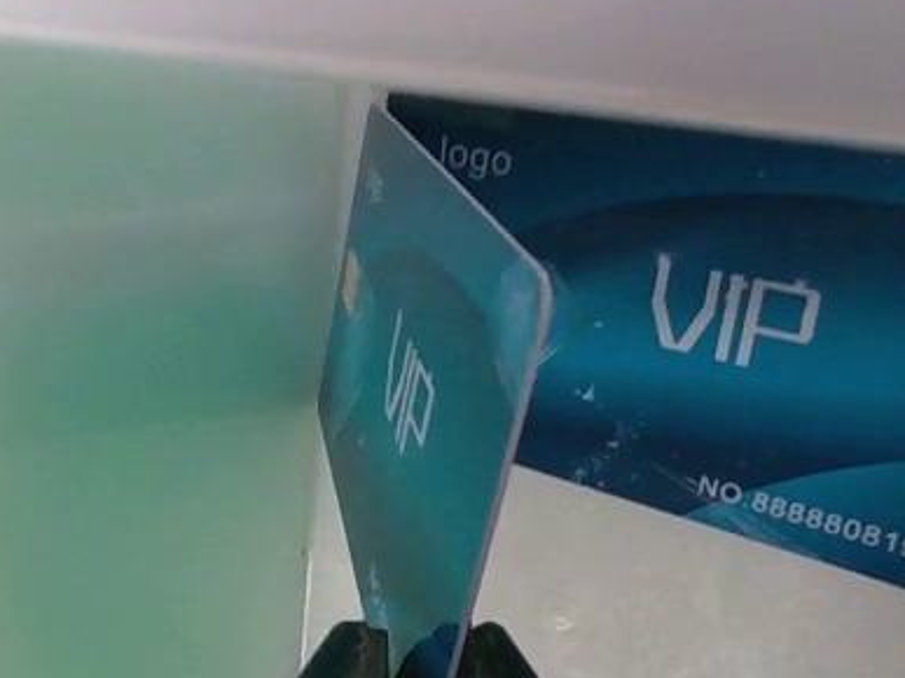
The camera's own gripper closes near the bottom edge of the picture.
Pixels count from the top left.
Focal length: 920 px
Using the gripper's own axes, the move from the fingertips to the blue VIP card at pixel 415,480 is 0.000 m to the left, 0.018 m up and 0.010 m forward.
